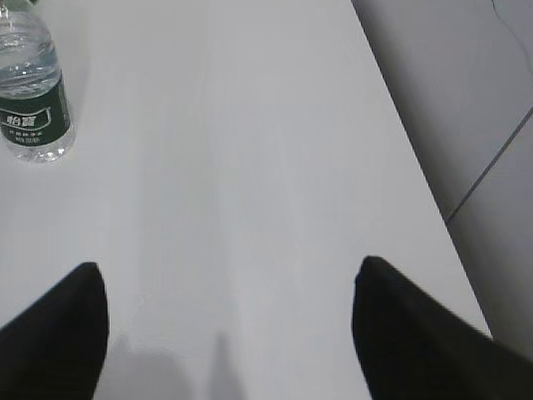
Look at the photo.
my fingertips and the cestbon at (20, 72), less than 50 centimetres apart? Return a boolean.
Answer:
True
